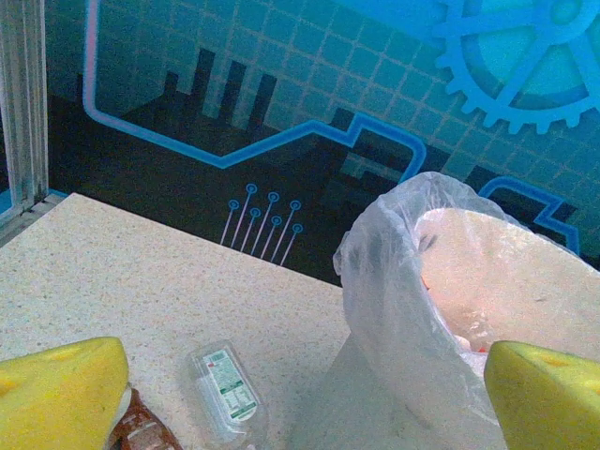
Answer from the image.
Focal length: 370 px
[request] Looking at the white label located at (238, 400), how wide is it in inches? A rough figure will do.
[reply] Around 1 inch, I'd say.
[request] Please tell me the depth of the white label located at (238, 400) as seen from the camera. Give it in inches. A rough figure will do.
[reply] 15 inches.
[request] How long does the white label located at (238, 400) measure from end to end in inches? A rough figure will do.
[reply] Somewhere around 3 inches.
